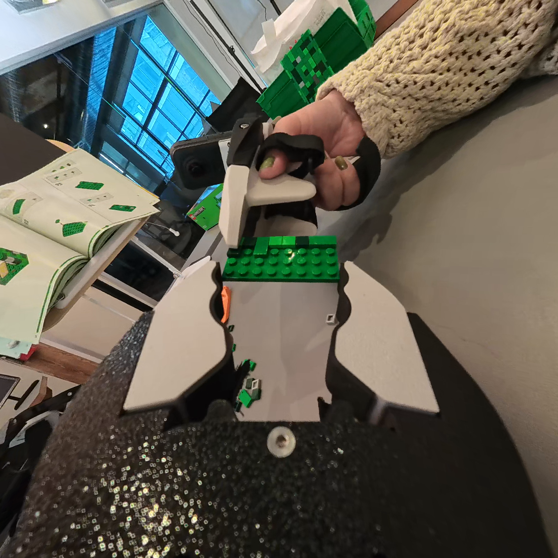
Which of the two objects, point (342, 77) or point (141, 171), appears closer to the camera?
point (342, 77)

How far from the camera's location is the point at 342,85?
19.7 cm

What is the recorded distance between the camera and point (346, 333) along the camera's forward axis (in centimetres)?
8.0

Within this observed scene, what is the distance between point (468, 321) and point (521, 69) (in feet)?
0.66

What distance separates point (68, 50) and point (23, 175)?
15.127ft

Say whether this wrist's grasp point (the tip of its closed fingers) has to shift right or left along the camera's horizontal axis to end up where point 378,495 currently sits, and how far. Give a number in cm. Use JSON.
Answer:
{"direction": "right", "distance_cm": 1.7}

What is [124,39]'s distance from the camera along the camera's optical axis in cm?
359.3

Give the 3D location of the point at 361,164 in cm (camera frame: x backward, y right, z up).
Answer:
(-18.4, 6.5, 9.0)

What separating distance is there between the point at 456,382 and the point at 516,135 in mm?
210

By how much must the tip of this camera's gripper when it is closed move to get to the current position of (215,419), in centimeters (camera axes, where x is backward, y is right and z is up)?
(8.8, -1.6, -4.3)

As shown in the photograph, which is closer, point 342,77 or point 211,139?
point 342,77

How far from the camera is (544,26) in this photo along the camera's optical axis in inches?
6.17

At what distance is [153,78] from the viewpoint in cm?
404.4

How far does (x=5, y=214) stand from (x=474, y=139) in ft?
2.09

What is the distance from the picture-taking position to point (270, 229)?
184mm

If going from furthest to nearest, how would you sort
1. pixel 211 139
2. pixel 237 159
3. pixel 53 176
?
1. pixel 53 176
2. pixel 211 139
3. pixel 237 159

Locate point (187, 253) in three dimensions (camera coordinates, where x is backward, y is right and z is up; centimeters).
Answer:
(-321.9, -125.7, 35.0)

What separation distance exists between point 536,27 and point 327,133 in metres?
0.15

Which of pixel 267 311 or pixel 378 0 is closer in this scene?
pixel 267 311

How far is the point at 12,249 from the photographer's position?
34.4cm

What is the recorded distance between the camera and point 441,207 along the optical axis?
0.18m

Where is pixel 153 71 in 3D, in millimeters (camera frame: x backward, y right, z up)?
(-3964, -2119, 3516)

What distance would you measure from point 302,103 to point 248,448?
796mm

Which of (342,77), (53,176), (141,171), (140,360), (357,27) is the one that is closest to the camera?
(140,360)

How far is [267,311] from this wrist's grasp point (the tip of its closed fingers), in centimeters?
12.3

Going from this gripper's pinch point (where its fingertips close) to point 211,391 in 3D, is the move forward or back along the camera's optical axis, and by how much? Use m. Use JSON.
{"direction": "back", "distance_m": 0.075}

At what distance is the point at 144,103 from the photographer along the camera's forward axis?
436.3cm
